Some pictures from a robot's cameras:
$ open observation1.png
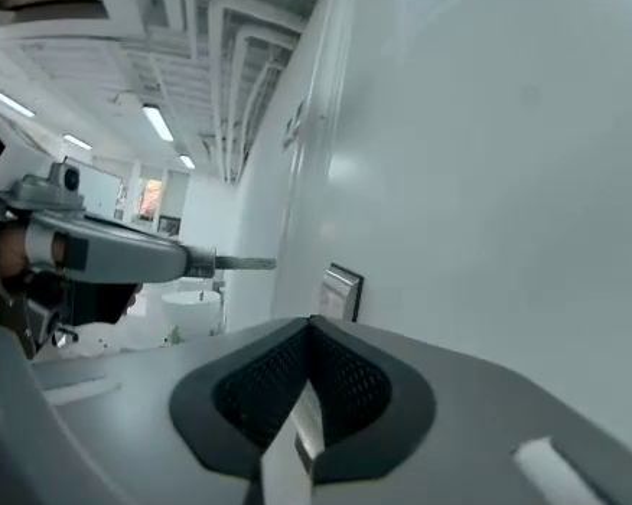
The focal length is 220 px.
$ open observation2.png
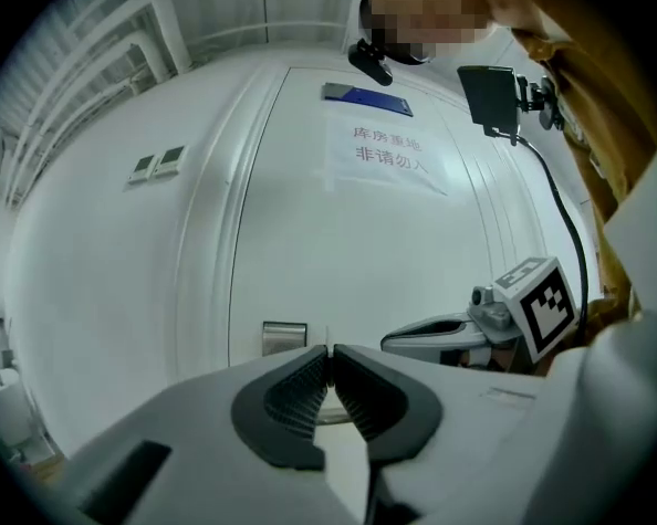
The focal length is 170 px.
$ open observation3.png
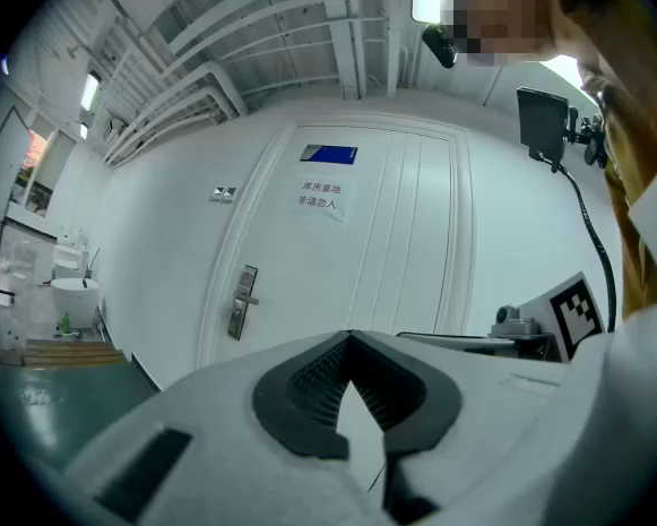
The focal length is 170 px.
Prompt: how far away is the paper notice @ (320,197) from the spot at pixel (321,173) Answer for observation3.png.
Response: The distance is about 13.6 cm.

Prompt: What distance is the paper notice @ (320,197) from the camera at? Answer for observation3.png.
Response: About 73.5 cm.

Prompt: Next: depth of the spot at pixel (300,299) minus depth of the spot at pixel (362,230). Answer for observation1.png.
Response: The gap is 13.5 cm.

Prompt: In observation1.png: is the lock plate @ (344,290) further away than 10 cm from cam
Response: Yes.

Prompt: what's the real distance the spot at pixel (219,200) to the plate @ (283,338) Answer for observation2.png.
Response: approx 28.1 cm

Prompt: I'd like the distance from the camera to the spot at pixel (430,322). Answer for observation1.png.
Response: Somewhere near 15.3 cm.

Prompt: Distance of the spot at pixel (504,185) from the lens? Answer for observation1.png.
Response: Roughly 10.9 cm from the viewpoint.

